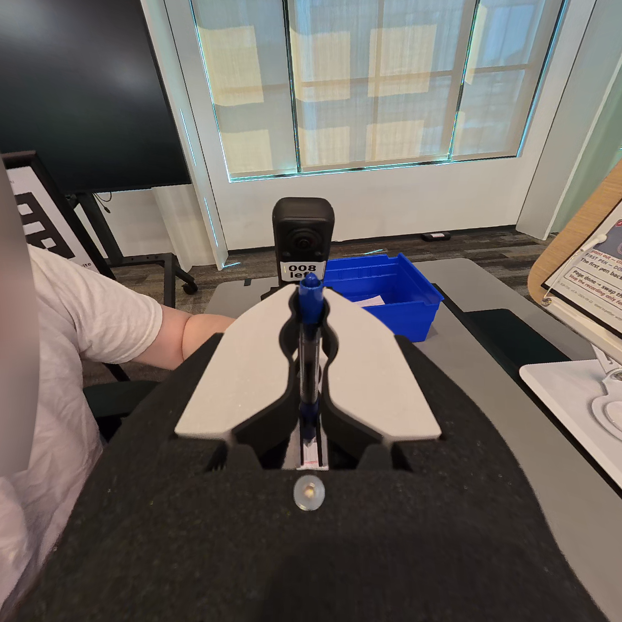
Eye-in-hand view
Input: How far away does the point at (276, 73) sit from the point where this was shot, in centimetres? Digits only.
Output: 223.4
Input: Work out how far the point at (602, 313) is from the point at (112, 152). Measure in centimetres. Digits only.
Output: 187.8
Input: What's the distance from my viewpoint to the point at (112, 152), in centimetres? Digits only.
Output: 133.2
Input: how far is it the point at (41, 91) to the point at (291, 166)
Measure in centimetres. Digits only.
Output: 181.7
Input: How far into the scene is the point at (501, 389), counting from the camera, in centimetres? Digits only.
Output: 39.7
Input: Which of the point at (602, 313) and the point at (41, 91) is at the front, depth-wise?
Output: point at (602, 313)
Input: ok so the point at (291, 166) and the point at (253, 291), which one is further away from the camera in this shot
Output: point at (291, 166)
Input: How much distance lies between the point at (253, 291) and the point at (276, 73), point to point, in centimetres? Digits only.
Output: 249.5
